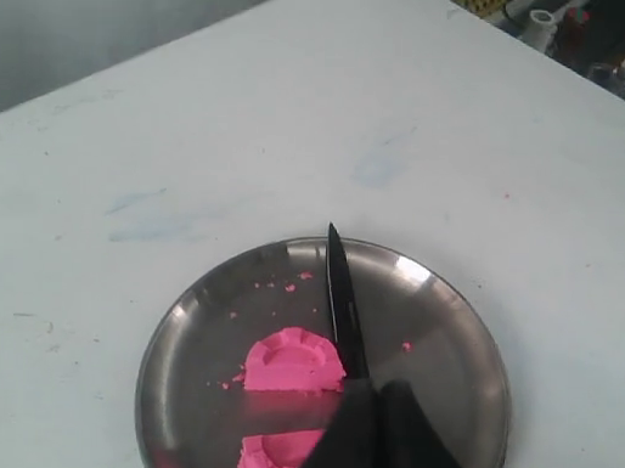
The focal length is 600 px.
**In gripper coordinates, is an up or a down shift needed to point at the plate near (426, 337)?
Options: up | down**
down

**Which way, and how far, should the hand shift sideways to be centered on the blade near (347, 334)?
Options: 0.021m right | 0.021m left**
0.021m left

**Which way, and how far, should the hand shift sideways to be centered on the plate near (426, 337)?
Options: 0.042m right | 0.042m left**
0.042m right

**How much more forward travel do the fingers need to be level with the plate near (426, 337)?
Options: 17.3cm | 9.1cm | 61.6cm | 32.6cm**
32.6cm

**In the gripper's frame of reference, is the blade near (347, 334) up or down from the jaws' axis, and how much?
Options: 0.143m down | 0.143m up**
0.143m down

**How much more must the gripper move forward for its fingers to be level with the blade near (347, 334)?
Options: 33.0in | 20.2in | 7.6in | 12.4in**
12.4in

